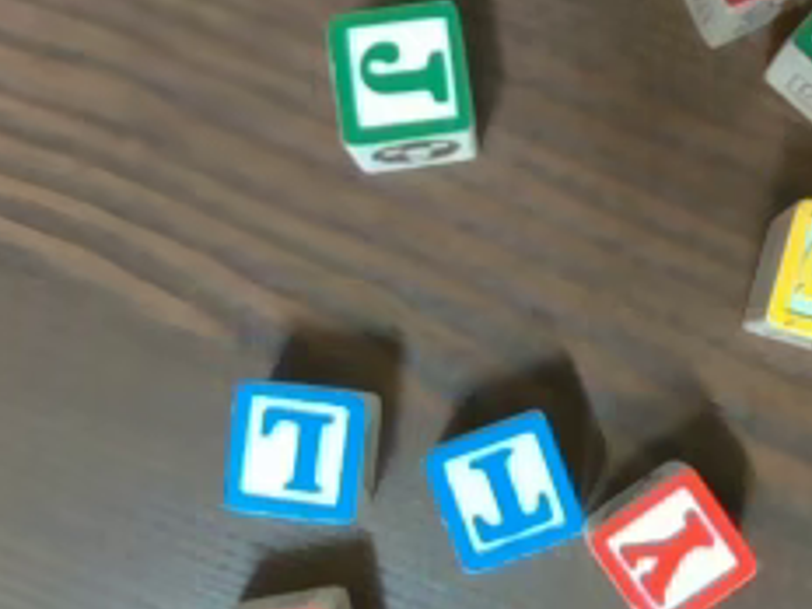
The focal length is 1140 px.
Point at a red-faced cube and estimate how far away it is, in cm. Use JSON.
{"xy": [677, 561], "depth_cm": 26.4}
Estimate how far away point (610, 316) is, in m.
0.29
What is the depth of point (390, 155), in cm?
27.0
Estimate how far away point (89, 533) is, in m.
0.29
